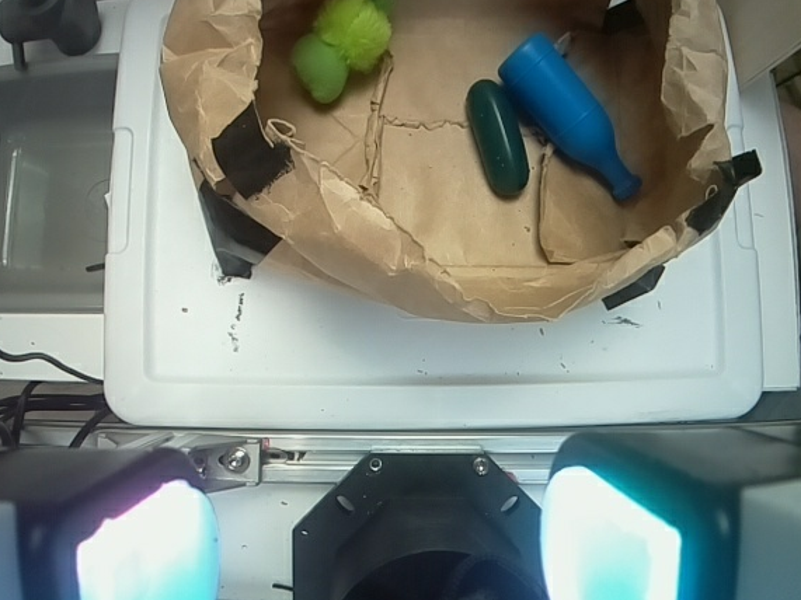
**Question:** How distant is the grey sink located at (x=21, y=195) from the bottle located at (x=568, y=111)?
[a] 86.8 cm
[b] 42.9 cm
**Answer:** [b] 42.9 cm

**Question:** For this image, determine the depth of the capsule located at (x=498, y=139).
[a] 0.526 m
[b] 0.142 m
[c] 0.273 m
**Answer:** [c] 0.273 m

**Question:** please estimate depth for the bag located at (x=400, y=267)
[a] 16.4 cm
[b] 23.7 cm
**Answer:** [a] 16.4 cm

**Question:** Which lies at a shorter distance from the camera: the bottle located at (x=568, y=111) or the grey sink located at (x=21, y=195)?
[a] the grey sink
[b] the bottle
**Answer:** [b] the bottle

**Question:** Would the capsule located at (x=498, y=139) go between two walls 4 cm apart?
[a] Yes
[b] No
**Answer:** [a] Yes

